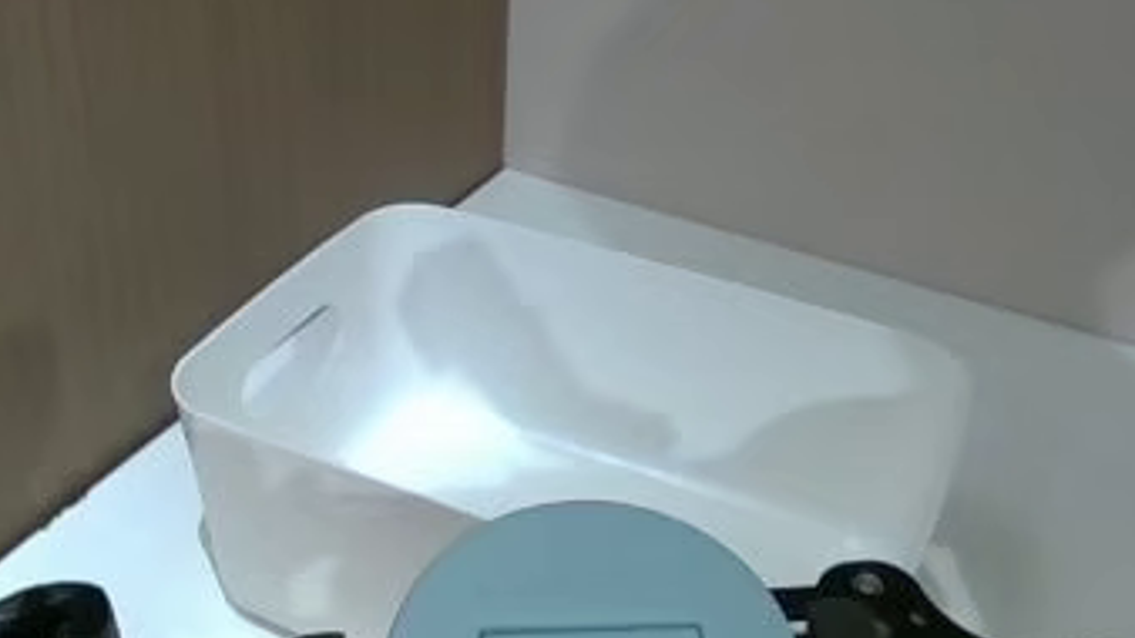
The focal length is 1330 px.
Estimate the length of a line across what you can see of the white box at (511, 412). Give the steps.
Actual span ≈ 31.0 cm
Edges: (195, 472), (918, 337)
Apparent span = √((918 - 195)² + (472 - 337)²) = 735 px
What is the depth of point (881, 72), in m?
0.787
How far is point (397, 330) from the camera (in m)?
0.687
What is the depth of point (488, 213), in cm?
90.1
